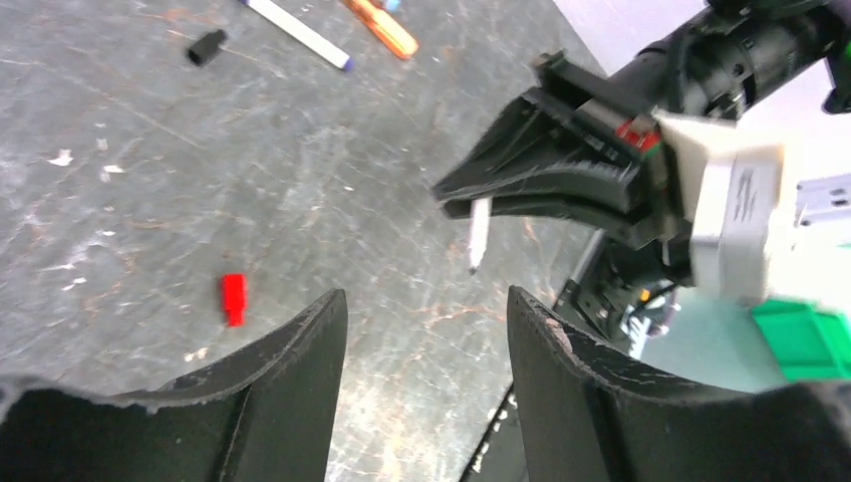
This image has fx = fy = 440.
Q1. If this photo were placed immediately to the left of another photo, would the black cap at x=202, y=50 be closer to the join than to this photo's outer edge?
A1. no

Q2. If a scanner swept across the photo starting from its left edge, which would it reach first, the thin white-barrelled pen at x=480, y=213 or the black cap at x=202, y=50?
A2. the black cap

